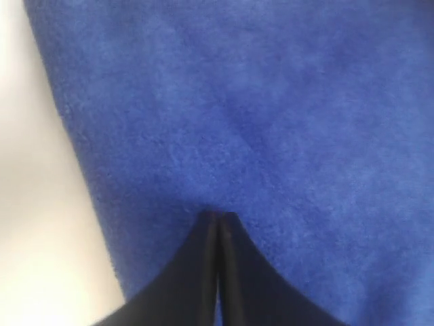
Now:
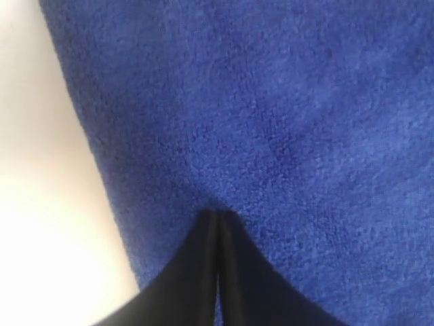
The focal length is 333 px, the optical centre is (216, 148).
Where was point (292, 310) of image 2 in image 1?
on the gripper
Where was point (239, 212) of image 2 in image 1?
moved
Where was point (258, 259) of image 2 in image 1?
on the gripper
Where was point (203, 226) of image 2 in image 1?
on the gripper
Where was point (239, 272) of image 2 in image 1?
on the gripper
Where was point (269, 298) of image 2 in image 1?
on the gripper
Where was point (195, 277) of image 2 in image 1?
on the gripper
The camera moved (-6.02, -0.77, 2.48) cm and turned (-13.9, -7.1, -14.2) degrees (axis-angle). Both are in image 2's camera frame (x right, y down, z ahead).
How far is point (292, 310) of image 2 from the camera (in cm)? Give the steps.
Match in image 1: it moves with the camera, so can't triangulate
Depth by eye ≈ 6.4 cm
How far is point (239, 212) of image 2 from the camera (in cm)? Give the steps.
Match in image 1: it moved, so can't triangulate
Depth by eye ≈ 11.5 cm
